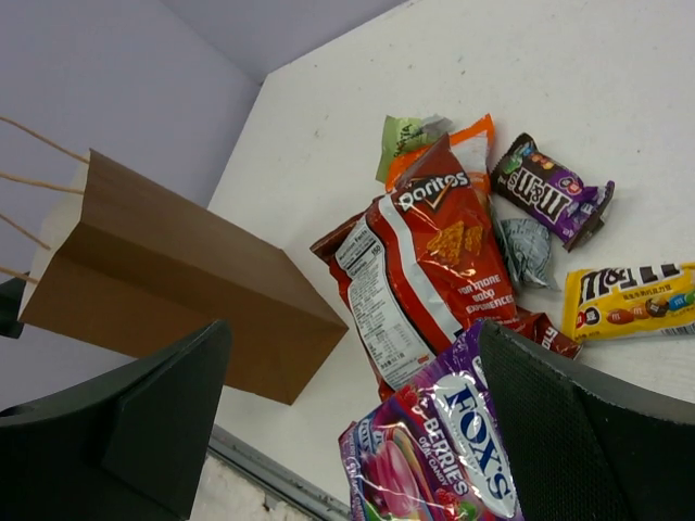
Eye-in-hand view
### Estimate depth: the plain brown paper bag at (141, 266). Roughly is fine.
approx. 34 cm

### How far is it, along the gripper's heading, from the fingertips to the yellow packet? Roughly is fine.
approx. 8 cm

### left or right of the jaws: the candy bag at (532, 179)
right

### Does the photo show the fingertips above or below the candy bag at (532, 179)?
below

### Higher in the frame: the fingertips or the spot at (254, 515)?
the fingertips

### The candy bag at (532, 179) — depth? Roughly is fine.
approx. 36 cm

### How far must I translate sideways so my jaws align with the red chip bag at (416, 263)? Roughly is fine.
5 cm right

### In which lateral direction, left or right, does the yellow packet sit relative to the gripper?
right

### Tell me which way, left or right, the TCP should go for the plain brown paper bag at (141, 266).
left

